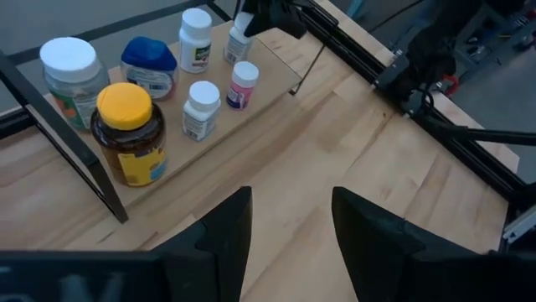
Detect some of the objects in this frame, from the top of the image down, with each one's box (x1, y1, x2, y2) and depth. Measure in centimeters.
clear jar white lid: [181, 8, 212, 39]; 40.1 cm
clear jar white lid: [39, 37, 101, 83]; 28.1 cm
blue lid container: [121, 37, 178, 71]; 34.9 cm
clear jar white lid: [232, 61, 260, 88]; 40.3 cm
clear jar white lid: [188, 81, 220, 112]; 35.3 cm

